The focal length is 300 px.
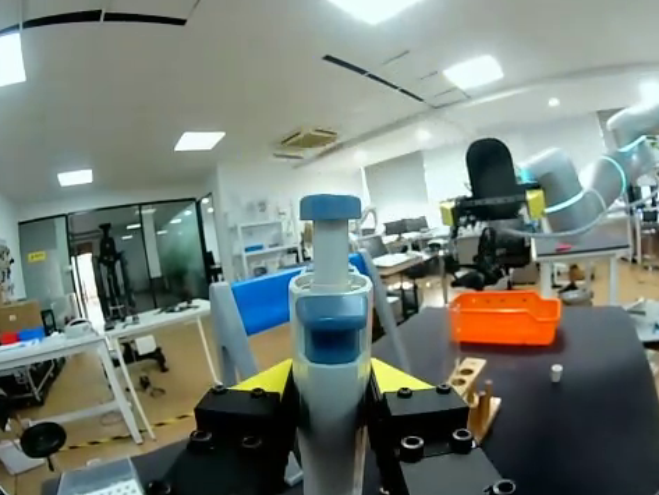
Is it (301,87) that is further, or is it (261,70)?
(301,87)

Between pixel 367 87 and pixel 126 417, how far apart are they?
12.048 feet

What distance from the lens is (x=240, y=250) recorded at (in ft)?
15.656

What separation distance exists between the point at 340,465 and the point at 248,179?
17.668ft

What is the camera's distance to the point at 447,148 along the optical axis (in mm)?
5172

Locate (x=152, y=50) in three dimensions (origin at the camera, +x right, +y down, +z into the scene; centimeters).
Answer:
(-131.3, -146.9, 154.4)

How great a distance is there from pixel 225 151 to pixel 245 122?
1.022m

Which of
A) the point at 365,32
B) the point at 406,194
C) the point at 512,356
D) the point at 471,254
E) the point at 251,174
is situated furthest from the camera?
the point at 406,194

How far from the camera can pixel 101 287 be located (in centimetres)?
235.1

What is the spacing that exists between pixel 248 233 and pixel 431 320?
14.691ft

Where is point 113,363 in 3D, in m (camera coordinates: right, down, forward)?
(-2.423, 1.286, 2.481)

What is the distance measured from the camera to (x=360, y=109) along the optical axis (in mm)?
3548

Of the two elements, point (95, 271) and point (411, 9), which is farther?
point (95, 271)

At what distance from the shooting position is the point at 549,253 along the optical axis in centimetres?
151.9

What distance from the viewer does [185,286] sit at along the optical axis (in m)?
5.465

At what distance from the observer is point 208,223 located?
587.6 centimetres

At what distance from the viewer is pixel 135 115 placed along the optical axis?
236.9 centimetres

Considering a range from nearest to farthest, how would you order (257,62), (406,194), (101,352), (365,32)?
(101,352) → (365,32) → (257,62) → (406,194)

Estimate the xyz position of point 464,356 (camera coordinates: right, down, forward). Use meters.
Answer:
(0.302, 0.242, 0.581)

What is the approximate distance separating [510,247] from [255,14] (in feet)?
11.013

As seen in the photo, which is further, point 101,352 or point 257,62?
point 257,62

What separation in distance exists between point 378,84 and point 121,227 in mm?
5055

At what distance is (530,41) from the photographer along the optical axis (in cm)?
181.9
